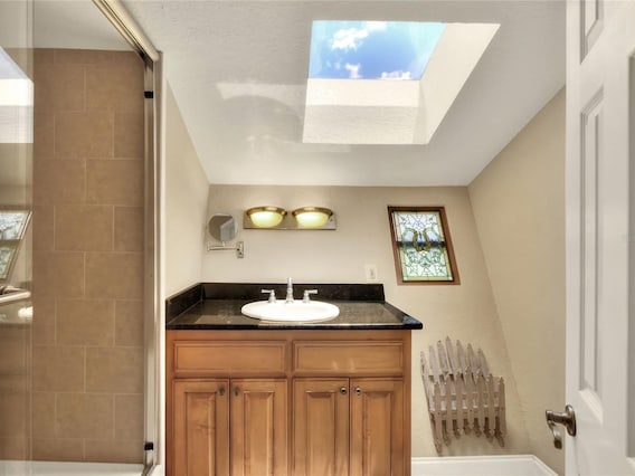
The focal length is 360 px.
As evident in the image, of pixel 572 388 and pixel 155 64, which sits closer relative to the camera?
pixel 572 388

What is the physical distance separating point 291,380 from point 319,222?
42.2 inches

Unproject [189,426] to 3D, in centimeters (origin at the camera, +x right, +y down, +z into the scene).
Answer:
(-61, 90, 167)

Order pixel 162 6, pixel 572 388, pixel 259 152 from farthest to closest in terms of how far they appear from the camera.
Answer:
1. pixel 259 152
2. pixel 162 6
3. pixel 572 388

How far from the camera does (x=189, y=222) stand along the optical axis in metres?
2.03

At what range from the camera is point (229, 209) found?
244cm

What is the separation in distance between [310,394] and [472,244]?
5.11 ft

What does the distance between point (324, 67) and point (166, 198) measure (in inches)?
41.1

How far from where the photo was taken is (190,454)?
65.5 inches

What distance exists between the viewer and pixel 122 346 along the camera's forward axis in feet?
5.10

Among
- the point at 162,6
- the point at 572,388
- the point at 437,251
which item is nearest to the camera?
the point at 572,388

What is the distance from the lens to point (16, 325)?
2.41 ft

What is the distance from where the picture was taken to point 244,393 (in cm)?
171

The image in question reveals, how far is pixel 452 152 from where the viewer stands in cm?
222

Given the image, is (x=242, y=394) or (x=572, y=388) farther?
(x=242, y=394)

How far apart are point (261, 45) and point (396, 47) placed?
769 millimetres

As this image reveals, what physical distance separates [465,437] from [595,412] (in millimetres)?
1839

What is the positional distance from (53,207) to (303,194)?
4.77ft

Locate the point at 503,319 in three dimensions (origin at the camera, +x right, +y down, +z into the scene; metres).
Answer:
(1.21, 0.53, 2.37)

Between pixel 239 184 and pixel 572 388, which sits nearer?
pixel 572 388

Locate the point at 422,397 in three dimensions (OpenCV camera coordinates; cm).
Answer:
(66, 101, 228)

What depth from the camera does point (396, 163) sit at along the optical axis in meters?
2.32

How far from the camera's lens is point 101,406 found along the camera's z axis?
60.9 inches
